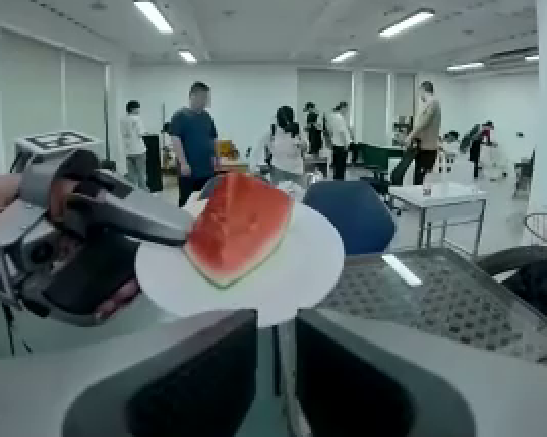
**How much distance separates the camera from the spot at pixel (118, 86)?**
466.0 centimeters.

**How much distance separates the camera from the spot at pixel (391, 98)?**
510.9 centimeters.

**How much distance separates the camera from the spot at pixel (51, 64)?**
349.4 centimeters.

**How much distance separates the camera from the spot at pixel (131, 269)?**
22.9 centimeters.

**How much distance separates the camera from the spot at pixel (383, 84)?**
500.5 centimeters.

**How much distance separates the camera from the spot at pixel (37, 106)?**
338.1 centimeters.

